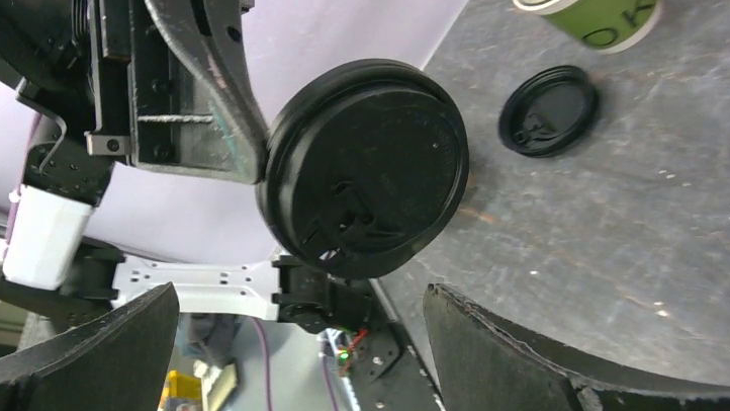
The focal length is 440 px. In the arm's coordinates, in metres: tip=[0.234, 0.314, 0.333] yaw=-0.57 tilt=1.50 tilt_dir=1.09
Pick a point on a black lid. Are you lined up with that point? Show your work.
Black lid: at (548, 115)
Going straight down, the gripper lands at: (676, 407)
Gap right in the picture ≈ 0.007 m, ignoring height (the point only appears left of the landing spot because of the viewpoint)
Gap up in the picture ≈ 0.276 m
Picture right, in the arm's axes = (cos(yaw), sin(yaw)) = (cos(-0.57), sin(-0.57)) = (0.842, -0.540)
Picture up, in the arm's axes = (-sin(yaw), cos(yaw)) = (0.540, 0.842)
Move = gap right * picture right + gap up * picture up = 0.007 * (0.842, -0.540) + 0.276 * (0.540, 0.842) = (0.155, 0.229) m
Target = tip + move = (0.234, 0.314) + (0.155, 0.229) = (0.389, 0.543) m
Length of the move = sqrt(0.155^2 + 0.229^2) = 0.277 m
Lined up (within 0.02 m)? 0.277 >= 0.02, so no
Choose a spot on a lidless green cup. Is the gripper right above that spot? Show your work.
Lidless green cup: at (608, 23)
Going straight down, the gripper lands at: (676, 407)
Gap right in the picture ≈ 0.087 m, ignoring height (the point only appears left of the landing spot because of the viewpoint)
Gap up in the picture ≈ 0.299 m
Picture right, in the arm's axes = (cos(yaw), sin(yaw)) = (cos(-0.57), sin(-0.57)) = (0.842, -0.540)
Picture up, in the arm's axes = (-sin(yaw), cos(yaw)) = (0.540, 0.842)
Move = gap right * picture right + gap up * picture up = 0.087 * (0.842, -0.540) + 0.299 * (0.540, 0.842) = (0.235, 0.205) m
Target = tip + move = (0.234, 0.314) + (0.235, 0.205) = (0.469, 0.519) m
Length of the move = sqrt(0.235^2 + 0.205^2) = 0.312 m
Lined up (within 0.02 m)? 0.312 >= 0.02, so no
